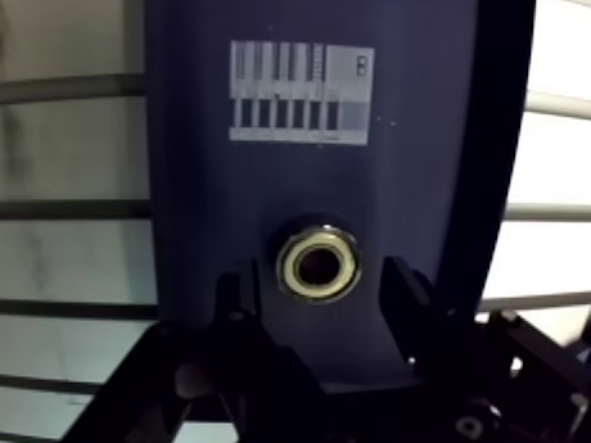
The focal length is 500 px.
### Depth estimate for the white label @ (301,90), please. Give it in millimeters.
Roughly 169 millimetres from the viewpoint.

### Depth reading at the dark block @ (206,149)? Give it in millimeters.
Maybe 174 millimetres.

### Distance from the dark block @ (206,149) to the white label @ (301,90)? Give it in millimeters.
Looks like 40 millimetres.

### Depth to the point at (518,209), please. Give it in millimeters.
Estimated at 211 millimetres.

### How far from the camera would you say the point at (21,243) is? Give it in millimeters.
Depth: 187 millimetres.

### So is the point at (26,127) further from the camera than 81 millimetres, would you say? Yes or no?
yes

